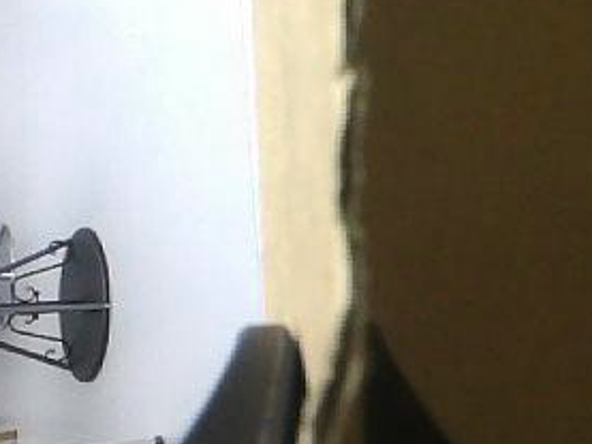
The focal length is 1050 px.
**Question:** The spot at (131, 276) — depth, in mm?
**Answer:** Around 2920 millimetres

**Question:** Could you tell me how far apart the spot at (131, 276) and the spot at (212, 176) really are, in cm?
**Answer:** Around 53.4 centimetres

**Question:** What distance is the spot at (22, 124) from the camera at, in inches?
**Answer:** Around 138.6 inches

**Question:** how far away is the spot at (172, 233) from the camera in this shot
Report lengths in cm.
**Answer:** Around 271.2 centimetres

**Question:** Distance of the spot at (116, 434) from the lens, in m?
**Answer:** Around 3.033 metres

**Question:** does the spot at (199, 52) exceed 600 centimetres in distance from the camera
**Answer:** No

